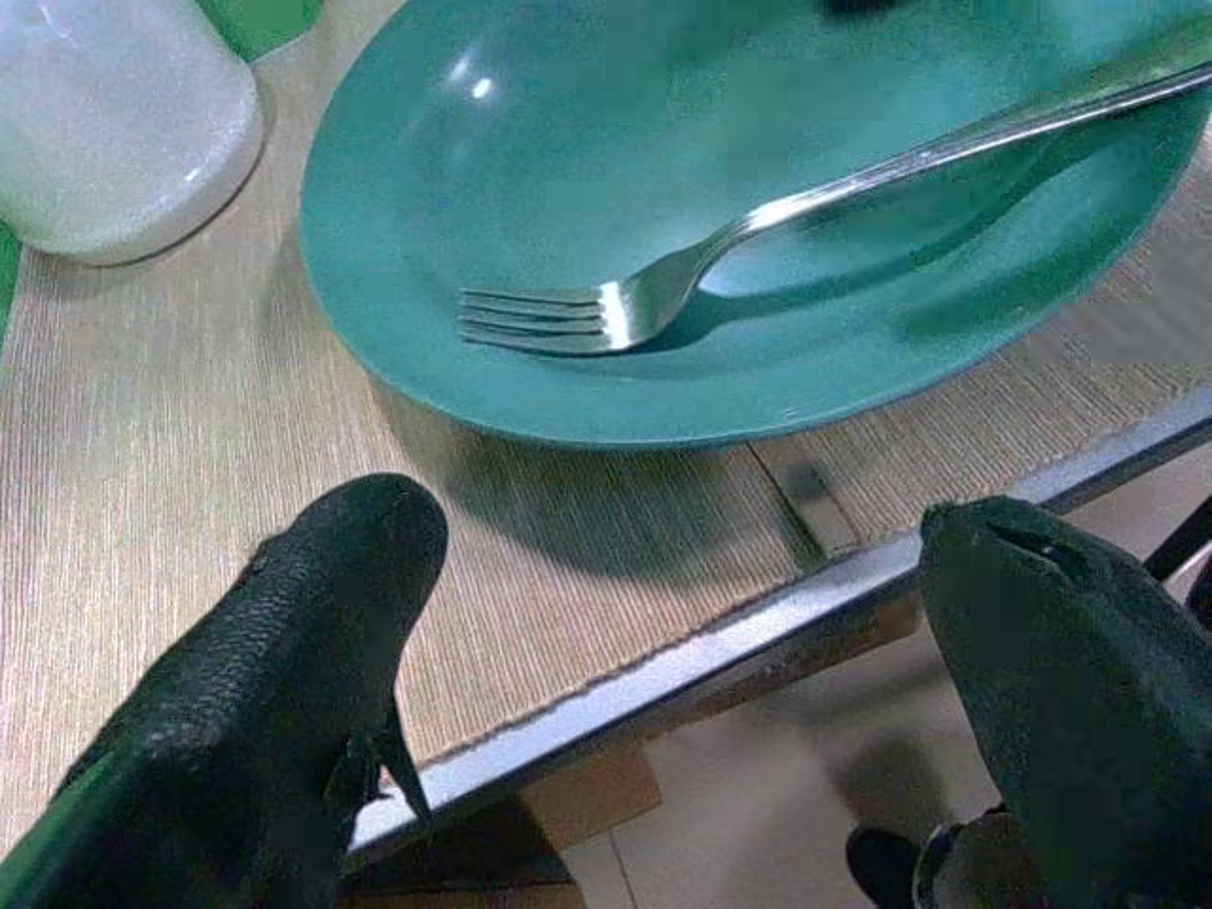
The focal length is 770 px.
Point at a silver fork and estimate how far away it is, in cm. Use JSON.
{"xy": [612, 317], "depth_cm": 18.3}
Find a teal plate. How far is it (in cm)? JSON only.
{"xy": [519, 142], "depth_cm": 23.5}
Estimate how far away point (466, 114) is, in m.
0.239
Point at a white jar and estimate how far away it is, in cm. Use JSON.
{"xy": [127, 103], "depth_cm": 24.8}
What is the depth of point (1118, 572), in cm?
7.2
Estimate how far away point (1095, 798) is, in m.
0.066
